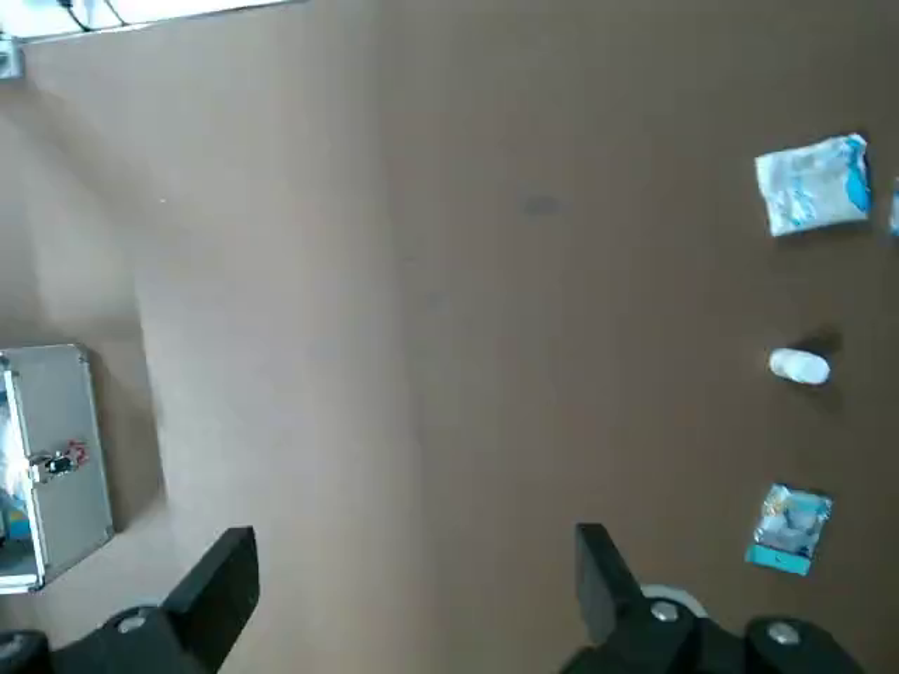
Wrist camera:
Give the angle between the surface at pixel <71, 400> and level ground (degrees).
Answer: 89°
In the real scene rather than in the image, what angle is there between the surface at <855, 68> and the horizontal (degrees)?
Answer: 0°
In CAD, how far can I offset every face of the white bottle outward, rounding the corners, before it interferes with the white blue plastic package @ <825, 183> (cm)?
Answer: 12.9 cm
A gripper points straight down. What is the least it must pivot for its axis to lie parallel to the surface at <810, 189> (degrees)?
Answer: 85°
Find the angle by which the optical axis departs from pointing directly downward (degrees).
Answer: 6°
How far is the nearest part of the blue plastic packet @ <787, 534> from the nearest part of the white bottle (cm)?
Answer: 13.1 cm
